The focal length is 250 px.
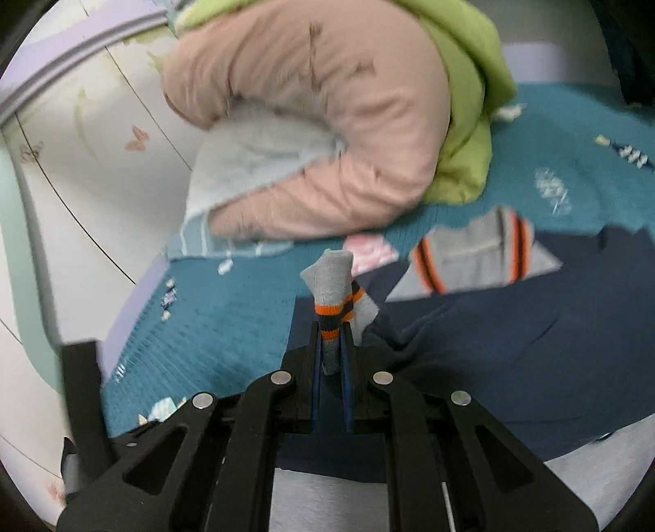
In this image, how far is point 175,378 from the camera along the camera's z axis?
0.35 meters

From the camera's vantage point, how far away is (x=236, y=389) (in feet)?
0.92

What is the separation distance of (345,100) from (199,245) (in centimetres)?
51.3

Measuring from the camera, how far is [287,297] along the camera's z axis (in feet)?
1.14

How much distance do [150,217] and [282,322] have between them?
60.2 centimetres

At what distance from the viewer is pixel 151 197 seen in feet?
2.01

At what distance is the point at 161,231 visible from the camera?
0.65 m

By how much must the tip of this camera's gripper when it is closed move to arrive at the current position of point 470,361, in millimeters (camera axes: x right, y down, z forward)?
(115, 40, 41)

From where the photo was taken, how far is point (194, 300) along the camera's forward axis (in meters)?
0.48

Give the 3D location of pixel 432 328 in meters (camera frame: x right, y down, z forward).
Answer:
(0.092, 0.054, 0.203)

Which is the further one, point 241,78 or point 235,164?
point 235,164

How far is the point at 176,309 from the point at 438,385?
547 millimetres

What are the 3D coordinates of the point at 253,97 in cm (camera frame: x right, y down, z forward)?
(-10.8, -24.7, 29.7)

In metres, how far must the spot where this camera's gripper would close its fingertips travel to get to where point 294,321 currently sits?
0.18

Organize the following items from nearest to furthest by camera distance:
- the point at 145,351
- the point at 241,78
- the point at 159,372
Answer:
the point at 241,78, the point at 159,372, the point at 145,351

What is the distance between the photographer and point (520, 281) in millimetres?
183

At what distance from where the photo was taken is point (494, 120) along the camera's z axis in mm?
380

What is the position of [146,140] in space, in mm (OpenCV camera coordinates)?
(-575, -402, 570)

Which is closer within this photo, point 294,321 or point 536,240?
point 536,240

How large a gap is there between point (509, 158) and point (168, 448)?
0.47 metres

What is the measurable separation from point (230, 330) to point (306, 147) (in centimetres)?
29.0

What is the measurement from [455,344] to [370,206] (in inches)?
6.72

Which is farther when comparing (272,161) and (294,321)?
(272,161)

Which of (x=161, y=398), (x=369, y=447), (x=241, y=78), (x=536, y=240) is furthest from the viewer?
(x=161, y=398)

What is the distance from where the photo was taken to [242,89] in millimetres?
280

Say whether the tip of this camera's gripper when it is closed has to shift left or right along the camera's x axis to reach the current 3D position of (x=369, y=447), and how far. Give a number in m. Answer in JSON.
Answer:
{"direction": "right", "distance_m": 0.031}

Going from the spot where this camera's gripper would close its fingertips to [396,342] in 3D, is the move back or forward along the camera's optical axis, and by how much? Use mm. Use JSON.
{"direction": "forward", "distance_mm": 78}
